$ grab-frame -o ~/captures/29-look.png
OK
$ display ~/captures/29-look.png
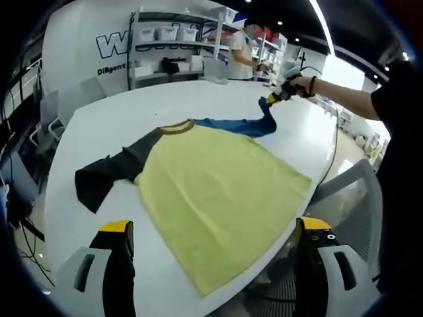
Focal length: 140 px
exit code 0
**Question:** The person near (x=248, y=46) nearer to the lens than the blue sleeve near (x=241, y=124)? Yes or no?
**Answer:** No.

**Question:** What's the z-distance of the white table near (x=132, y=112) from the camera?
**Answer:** 524 millimetres from the camera.

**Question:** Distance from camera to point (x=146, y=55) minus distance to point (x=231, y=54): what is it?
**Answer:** Looks like 565 millimetres.

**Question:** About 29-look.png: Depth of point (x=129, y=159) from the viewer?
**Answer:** Around 308 millimetres.

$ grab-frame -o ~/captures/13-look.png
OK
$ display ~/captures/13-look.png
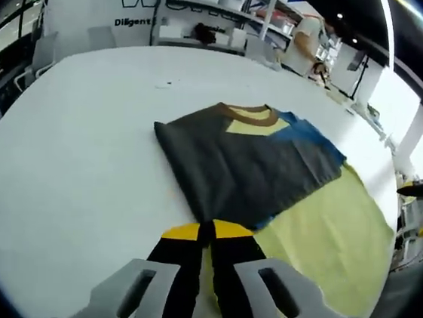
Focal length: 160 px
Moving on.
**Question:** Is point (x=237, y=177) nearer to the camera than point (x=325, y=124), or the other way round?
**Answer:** The nearer one is point (x=237, y=177).

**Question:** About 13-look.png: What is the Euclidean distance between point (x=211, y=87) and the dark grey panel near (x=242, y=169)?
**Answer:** I get 246 millimetres.

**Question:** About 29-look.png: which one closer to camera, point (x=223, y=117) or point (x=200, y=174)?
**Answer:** That would be point (x=200, y=174).

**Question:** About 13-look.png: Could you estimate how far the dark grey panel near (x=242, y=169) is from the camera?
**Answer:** 178 millimetres.

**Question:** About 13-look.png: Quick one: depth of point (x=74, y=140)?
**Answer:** Somewhere near 150 millimetres.

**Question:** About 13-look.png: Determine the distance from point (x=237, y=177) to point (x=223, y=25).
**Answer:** About 2891 millimetres, straight-line.

